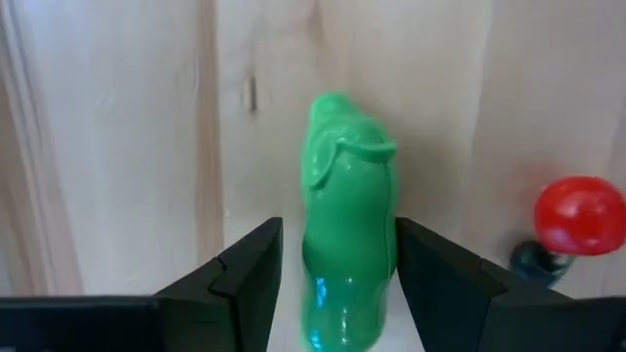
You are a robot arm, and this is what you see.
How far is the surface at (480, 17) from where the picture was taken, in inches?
3.8 inches.
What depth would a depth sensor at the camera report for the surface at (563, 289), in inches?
4.6 inches.
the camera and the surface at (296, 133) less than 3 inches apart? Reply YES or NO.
NO.
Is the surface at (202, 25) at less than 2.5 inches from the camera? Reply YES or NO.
NO.
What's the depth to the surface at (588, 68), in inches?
3.9 inches.
